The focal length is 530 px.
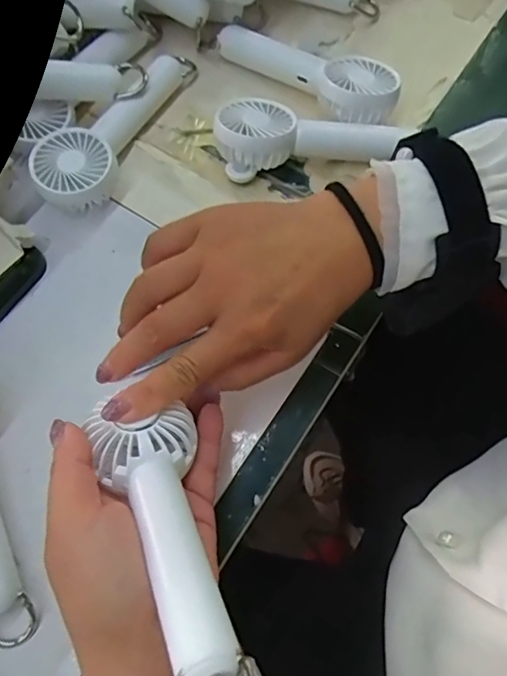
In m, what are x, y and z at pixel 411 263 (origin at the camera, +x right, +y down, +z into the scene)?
(0.081, -0.038, 0.275)

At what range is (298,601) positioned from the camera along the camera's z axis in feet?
1.610

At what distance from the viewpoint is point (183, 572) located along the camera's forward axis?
0.216 meters

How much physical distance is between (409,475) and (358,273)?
1.672 feet

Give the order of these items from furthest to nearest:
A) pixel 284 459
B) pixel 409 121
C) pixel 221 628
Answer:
pixel 409 121 → pixel 284 459 → pixel 221 628

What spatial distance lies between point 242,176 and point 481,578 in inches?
11.31

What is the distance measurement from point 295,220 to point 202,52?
9.54 inches

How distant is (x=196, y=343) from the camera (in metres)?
0.260

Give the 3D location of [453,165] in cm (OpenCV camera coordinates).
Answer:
(10.2, -8.8, 27.1)

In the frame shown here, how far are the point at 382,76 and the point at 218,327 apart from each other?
25.1cm

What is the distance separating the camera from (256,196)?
1.275 ft

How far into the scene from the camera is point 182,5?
1.338 feet

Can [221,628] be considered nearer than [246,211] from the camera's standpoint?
Yes

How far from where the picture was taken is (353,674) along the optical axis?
17.61 inches

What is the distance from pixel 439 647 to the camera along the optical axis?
230 millimetres

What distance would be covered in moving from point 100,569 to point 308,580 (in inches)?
13.67

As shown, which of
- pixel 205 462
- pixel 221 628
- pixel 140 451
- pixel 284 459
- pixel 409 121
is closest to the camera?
pixel 221 628

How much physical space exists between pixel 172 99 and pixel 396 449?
51.7 cm

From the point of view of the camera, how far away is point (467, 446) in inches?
27.03

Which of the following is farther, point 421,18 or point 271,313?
point 421,18

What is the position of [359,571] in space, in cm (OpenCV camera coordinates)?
(10.2, 22.5, 51.4)

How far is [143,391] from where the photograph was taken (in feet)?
0.842

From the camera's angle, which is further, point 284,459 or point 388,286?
point 284,459
